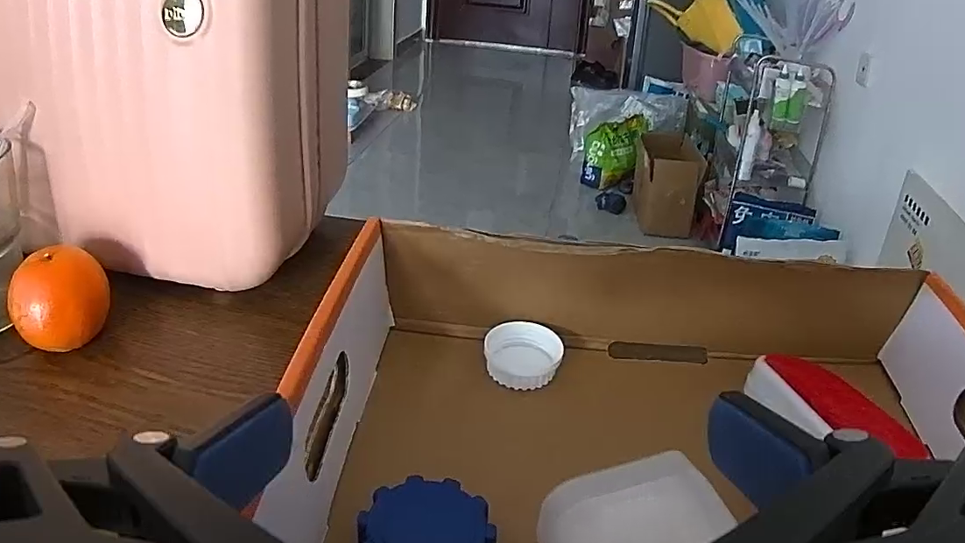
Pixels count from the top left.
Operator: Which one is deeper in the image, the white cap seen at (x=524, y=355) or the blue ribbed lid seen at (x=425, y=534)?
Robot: The white cap.
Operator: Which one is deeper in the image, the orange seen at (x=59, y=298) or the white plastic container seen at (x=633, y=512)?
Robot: The orange.
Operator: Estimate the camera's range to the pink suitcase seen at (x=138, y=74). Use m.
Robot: ~0.302 meters.
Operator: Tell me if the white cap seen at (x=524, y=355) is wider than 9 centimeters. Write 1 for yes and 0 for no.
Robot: 0
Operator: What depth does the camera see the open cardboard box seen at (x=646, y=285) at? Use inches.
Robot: ~13.5 inches.
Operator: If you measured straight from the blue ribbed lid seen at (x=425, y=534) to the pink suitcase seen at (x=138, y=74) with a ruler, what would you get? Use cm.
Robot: ~26.7 centimeters.
